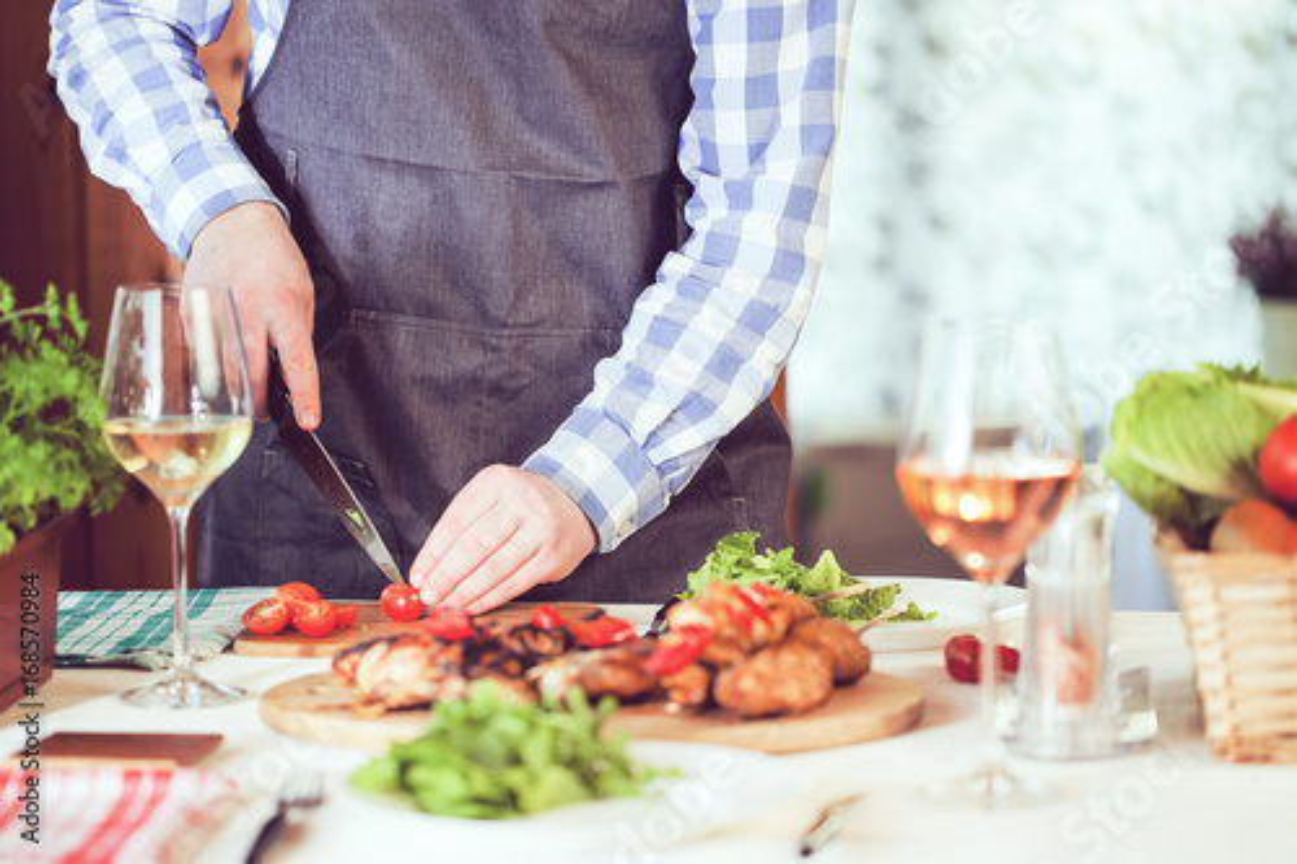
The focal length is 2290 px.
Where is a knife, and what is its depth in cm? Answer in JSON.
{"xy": [328, 476], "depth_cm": 159.7}
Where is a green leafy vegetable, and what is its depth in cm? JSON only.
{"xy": [509, 758], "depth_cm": 101.2}
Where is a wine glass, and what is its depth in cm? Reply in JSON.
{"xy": [987, 481], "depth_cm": 109.3}
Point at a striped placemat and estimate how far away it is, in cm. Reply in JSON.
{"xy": [146, 626], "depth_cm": 146.0}
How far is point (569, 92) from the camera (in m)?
1.735
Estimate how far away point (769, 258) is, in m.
1.729
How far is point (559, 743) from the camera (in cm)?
101.2
